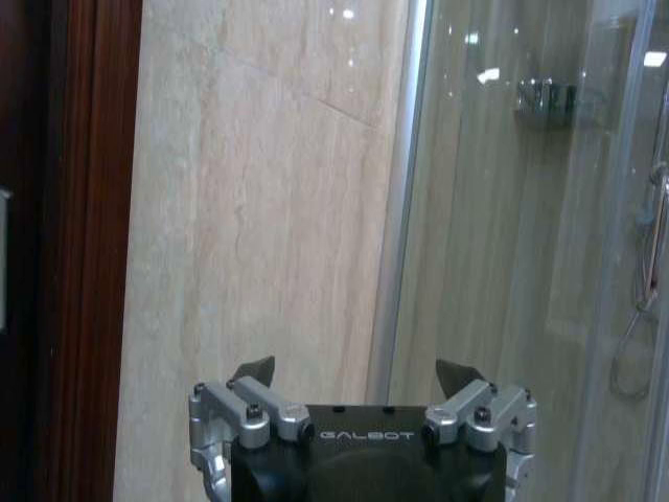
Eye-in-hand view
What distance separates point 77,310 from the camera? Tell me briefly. 0.391 meters, roughly.
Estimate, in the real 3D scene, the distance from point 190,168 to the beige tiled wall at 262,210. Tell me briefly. The distance is about 0.122 meters.
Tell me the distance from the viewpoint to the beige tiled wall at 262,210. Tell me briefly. The camera is 0.556 meters from the beige tiled wall at 262,210.
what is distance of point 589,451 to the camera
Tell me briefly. It's roughly 0.517 meters from the lens.
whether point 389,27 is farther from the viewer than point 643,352 Yes.
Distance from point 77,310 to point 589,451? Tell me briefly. My estimate is 0.721 meters.
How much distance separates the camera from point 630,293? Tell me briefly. The camera is 0.493 meters from point 630,293.
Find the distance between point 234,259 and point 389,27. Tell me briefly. Roughly 0.480 meters in a straight line.
